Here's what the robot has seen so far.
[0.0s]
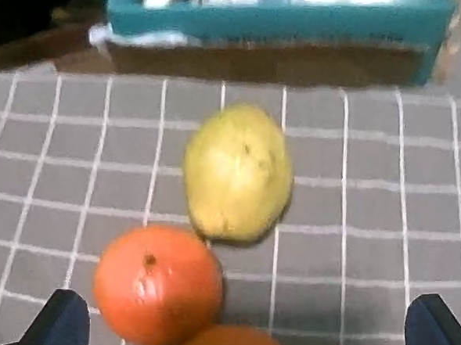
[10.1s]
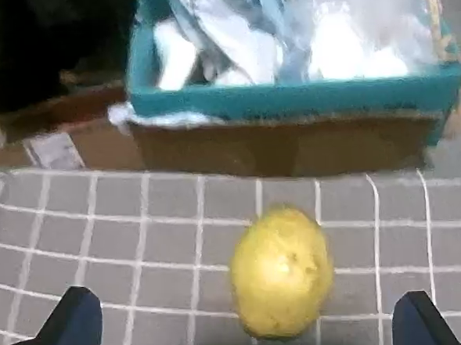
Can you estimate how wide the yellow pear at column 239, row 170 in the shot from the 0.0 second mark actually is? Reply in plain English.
5.9 centimetres or so.
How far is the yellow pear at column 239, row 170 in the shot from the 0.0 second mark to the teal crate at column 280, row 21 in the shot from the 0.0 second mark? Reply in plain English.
Roughly 24.4 centimetres.
